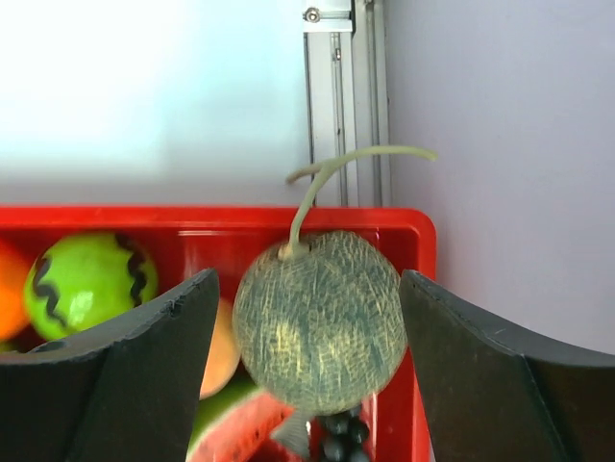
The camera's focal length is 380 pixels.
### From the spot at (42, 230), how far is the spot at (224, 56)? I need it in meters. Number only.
0.191

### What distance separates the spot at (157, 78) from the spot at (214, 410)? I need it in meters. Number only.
0.261

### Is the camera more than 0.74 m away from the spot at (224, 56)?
No.

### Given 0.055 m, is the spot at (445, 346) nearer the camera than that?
No.

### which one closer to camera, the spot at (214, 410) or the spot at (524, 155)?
spot at (524, 155)

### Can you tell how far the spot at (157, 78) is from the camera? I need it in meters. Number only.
0.304

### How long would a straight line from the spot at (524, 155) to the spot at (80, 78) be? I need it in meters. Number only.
0.325

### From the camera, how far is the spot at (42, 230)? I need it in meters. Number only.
0.250

